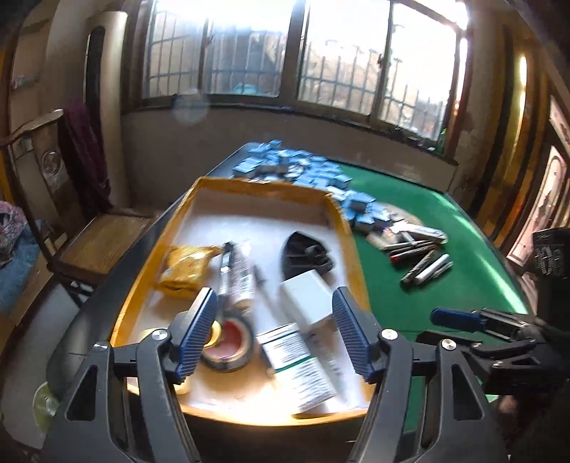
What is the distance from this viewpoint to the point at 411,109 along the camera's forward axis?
127.1 centimetres

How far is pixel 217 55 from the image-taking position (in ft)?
4.047

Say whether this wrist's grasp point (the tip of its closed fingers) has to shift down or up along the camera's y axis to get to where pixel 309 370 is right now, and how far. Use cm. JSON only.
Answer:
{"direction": "down", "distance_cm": 7.2}

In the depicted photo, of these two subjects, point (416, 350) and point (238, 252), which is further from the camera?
point (238, 252)

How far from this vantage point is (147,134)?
1.385 meters

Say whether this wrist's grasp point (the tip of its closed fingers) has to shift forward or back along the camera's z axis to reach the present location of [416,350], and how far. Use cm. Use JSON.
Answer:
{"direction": "back", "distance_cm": 6.4}

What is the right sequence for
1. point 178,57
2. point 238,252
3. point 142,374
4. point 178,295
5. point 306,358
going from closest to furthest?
point 142,374 → point 306,358 → point 178,295 → point 238,252 → point 178,57

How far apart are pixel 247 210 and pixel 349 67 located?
5.125 ft

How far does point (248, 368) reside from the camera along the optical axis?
0.173 metres

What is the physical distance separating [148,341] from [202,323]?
0.030 m

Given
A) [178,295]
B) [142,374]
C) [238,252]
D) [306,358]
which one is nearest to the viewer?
[142,374]

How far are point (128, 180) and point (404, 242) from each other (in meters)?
2.033

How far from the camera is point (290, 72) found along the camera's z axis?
121.3 centimetres

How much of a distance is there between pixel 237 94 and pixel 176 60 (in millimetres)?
711

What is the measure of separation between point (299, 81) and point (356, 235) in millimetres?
1400

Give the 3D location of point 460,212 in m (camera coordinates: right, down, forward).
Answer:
(0.697, -0.081, 0.603)

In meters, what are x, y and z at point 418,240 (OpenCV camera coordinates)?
(0.302, 0.014, 0.393)

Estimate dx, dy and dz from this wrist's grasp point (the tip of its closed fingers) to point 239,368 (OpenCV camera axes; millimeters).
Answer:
(-31, 83, 36)

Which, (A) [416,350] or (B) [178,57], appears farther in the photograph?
(B) [178,57]

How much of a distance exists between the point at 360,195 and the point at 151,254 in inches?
15.60

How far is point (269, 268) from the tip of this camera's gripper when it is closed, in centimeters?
13.3

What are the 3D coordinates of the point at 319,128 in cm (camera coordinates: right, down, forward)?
(29.1, -69.0, 129.9)

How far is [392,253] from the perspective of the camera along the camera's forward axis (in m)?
0.343

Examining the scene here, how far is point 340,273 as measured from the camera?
0.874 ft

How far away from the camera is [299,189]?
1.138 feet

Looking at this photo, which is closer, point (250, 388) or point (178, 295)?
point (250, 388)

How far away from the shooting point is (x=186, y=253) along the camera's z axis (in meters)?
0.231
